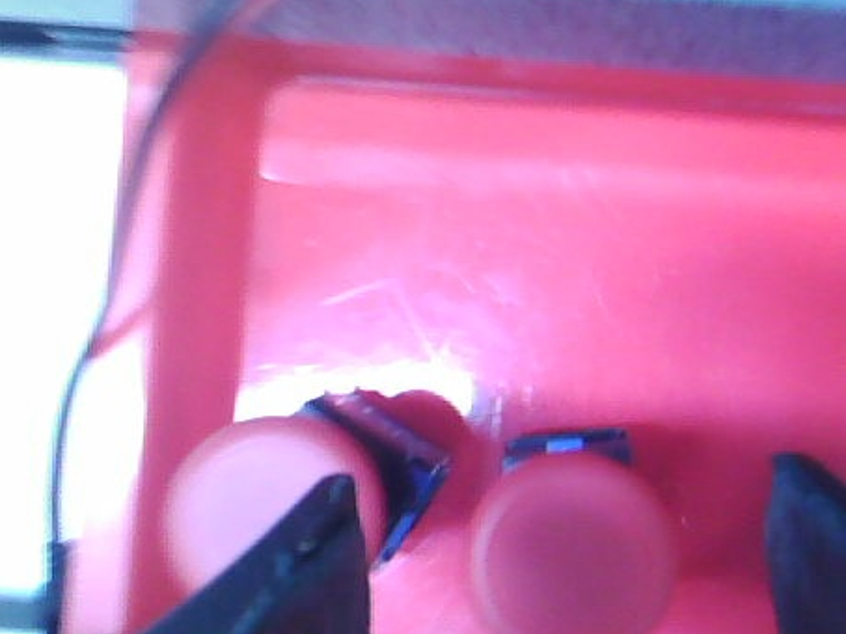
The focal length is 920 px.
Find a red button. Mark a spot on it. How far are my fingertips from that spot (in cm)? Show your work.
Where the fingertips would meet: at (580, 538), depth ≈ 11.7 cm
Red button: at (573, 536), depth ≈ 16.5 cm
Forward = object depth - fingertip depth = 16.5 - 11.7 = 4.8 cm
Right of the fingertips ≈ 0.0 cm
Down from the fingertips ≈ 1.3 cm
Distance = √(forward² + right² + down²) = √(4.8² + 0.0² + 1.3²) = 5.0 cm
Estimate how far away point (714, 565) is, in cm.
23.7
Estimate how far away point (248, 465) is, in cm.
16.3
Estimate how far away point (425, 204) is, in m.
0.246
